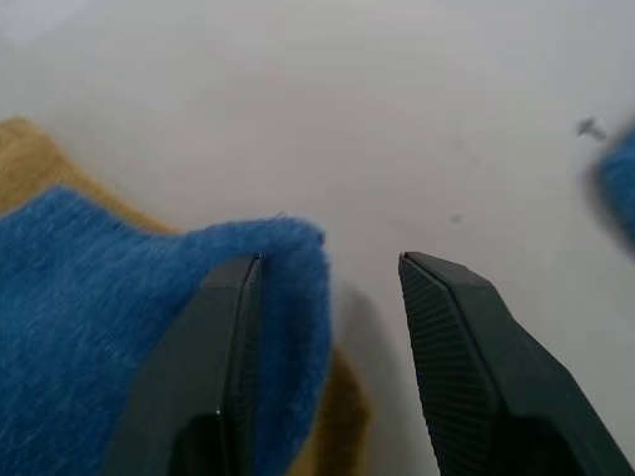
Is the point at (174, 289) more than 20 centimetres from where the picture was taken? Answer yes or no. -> No.
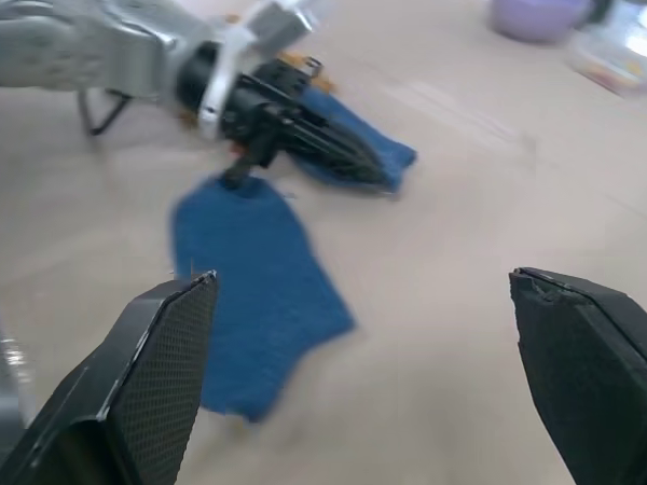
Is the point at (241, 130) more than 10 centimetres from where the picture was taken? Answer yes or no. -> Yes.
